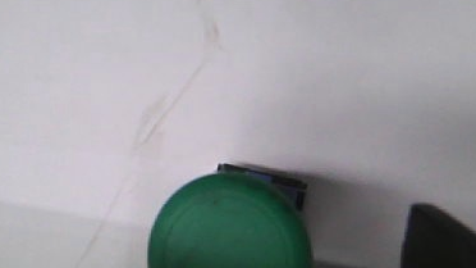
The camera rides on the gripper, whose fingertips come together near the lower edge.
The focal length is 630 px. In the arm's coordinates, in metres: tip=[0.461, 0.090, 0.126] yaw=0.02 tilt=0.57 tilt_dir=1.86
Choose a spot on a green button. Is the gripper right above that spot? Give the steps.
Green button: pixel (228, 248)
Where the gripper would land: (229, 250)
Error right in the picture ≈ -0.001 m
Error up in the picture ≈ 0.001 m
Picture right, in the arm's axes = (cos(yaw), sin(yaw)) = (cos(0.02), sin(0.02)) = (1.000, 0.020)
Picture up, in the arm's axes = (-sin(yaw), cos(yaw)) = (-0.020, 1.000)
Move = error right × picture right + error up × picture up = -0.001 × (1.000, 0.020) + 0.001 × (-0.020, 1.000) = (-0.001, 0.001) m
New position = tip + move = (0.461, 0.090) + (-0.001, 0.001) = (0.460, 0.091) m
Length of the move = √((-0.001)² + 0.001²) = 0.001 m
Lined up (within 0.02 m)? 0.001 < 0.02, so yes
